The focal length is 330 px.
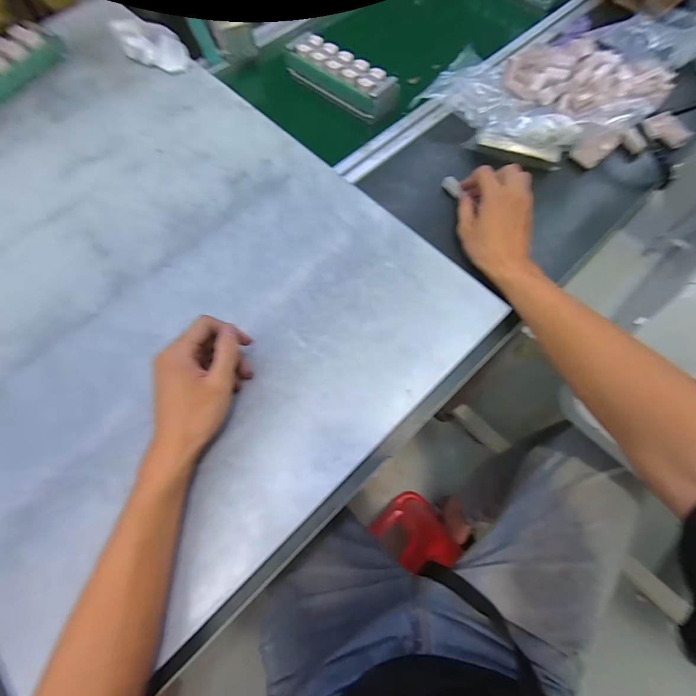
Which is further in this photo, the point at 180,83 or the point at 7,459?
the point at 180,83

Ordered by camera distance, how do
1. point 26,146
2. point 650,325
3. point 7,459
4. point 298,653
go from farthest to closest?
point 26,146 > point 298,653 > point 650,325 > point 7,459

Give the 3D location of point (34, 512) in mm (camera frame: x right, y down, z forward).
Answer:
(-297, 156, 315)

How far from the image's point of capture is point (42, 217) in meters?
0.437

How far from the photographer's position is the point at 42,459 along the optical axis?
33.0 cm

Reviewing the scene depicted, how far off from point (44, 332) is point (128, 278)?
0.343 ft

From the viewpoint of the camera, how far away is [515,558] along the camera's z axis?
456mm

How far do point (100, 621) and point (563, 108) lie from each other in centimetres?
76.0

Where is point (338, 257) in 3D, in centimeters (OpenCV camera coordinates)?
(-1.1, -11.1, 40.4)

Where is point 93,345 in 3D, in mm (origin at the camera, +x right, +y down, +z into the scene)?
(-280, -3, 365)

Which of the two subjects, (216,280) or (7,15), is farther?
(7,15)

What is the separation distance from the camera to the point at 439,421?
1078 millimetres

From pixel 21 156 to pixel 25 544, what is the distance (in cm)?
52.1

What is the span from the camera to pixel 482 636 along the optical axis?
0.399 meters

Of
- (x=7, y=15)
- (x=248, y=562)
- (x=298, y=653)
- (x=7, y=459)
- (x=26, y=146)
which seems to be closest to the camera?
(x=248, y=562)

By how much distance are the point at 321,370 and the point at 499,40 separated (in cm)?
84.4

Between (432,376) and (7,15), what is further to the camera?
(7,15)

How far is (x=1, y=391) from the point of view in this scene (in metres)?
0.353

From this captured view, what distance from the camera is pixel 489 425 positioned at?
37.42 inches

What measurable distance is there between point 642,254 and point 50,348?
0.855 metres

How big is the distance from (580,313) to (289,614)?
51.7 centimetres

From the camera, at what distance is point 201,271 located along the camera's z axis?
1.303 feet

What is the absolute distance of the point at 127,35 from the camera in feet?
1.699
